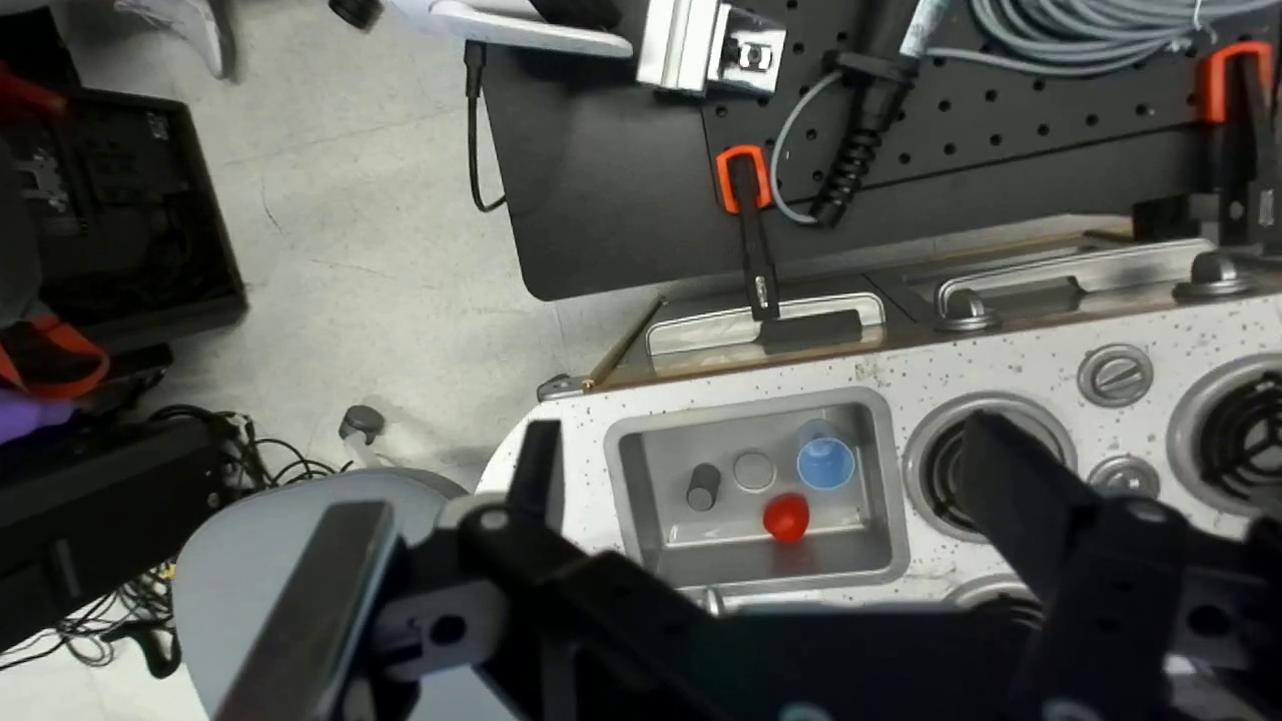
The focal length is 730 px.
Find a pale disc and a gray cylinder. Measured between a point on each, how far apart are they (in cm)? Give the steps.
Pale disc: at (754, 471), depth ≈ 74.0 cm
Gray cylinder: at (704, 487), depth ≈ 70.2 cm
Gap in the image plane ≈ 5.5 cm
Depth gap = 74.0 - 70.2 = 3.8 cm
Total distance = sqrt(gap in the image plane^2 + depth gap^2) = sqrt(5.5^2 + 3.8^2) = 6.7 cm
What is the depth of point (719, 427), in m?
0.735
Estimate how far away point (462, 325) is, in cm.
130.4
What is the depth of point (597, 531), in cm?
71.1
